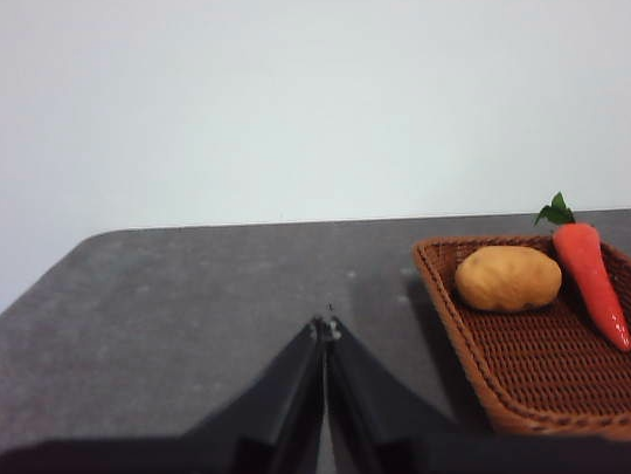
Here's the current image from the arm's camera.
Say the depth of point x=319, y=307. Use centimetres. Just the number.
55.0

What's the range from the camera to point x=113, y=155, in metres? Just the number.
0.750

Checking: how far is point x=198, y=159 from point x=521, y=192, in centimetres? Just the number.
48.6

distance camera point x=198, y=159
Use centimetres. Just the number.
75.9

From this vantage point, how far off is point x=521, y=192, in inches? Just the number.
31.7

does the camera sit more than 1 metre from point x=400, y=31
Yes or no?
No

